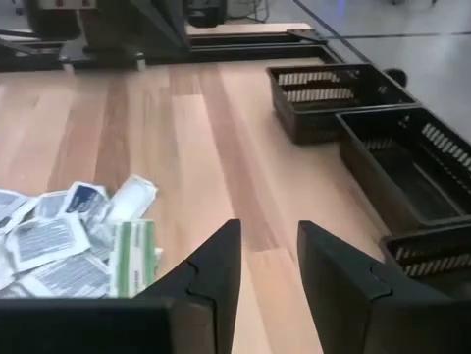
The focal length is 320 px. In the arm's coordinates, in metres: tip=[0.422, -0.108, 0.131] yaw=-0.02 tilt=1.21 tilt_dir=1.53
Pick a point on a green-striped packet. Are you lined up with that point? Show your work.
Green-striped packet: pixel (133, 260)
Where the gripper would land if lowered vertically: below the picture
Offset right in the picture ≈ -0.088 m
Offset up in the picture ≈ 0.075 m
Picture right, in the arm's axes = (cos(yaw), sin(yaw)) = (cos(-0.02), sin(-0.02)) = (1.000, -0.020)
Picture up, in the arm's axes = (-sin(yaw), cos(yaw)) = (0.020, 1.000)
Move = offset right × picture right + offset up × picture up = -0.088 × (1.000, -0.020) + 0.075 × (0.020, 1.000) = (-0.086, 0.077) m
Goal = tip + move = (0.422, -0.108) + (-0.086, 0.077) = (0.336, -0.031) m
Length of the move = √((-0.086)² + 0.077²) = 0.115 m
Lined up (within 0.02 m)? 0.115 ≥ 0.02, so no
